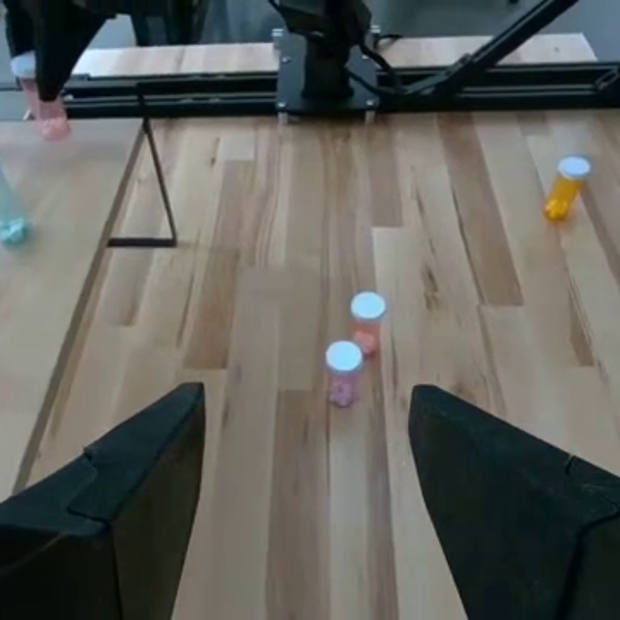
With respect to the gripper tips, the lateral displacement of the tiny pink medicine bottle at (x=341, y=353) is 4.4 cm to the right.
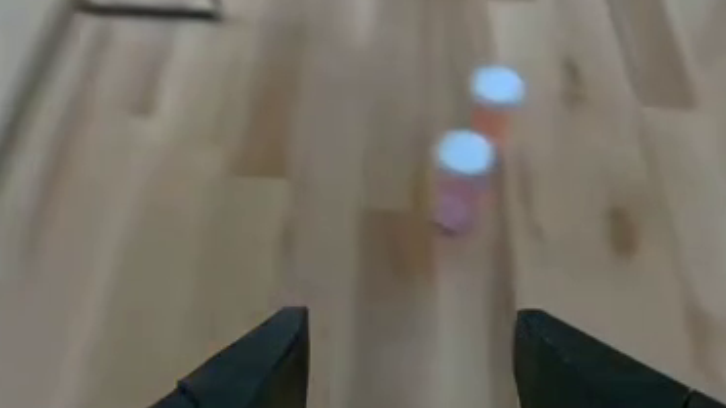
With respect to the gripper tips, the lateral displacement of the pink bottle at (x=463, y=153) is 3.8 cm to the right.
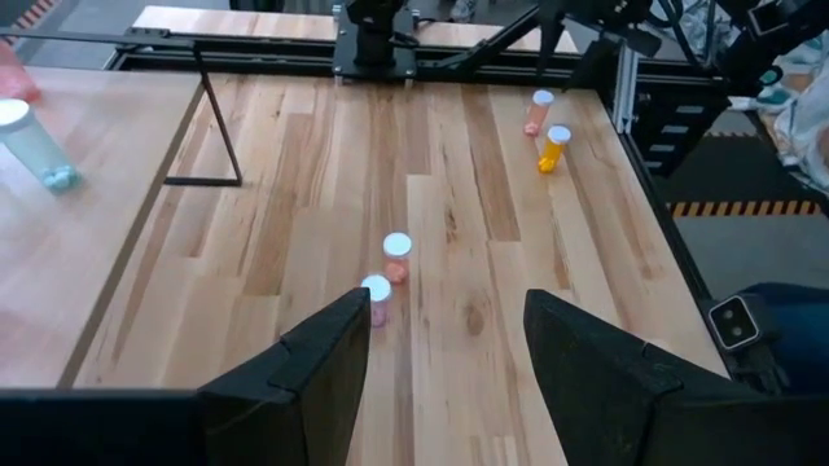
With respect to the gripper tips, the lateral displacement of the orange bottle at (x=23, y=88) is 34.1 cm to the left.
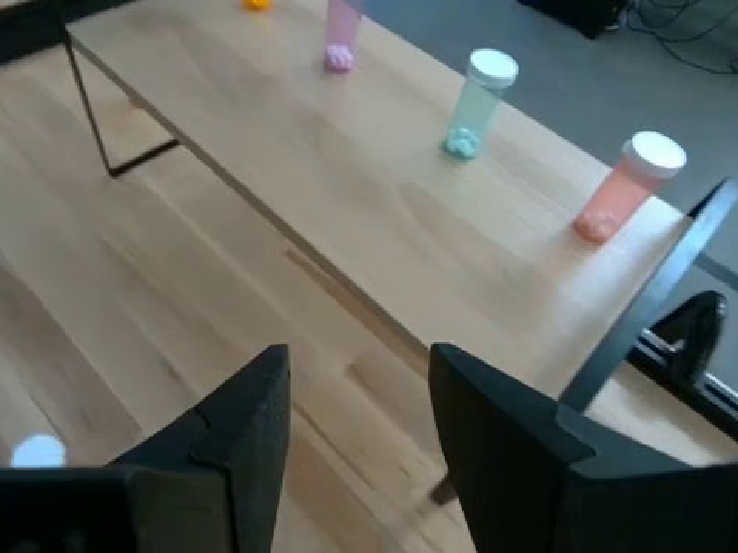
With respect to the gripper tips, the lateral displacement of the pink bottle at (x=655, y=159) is 15.2 cm to the right.
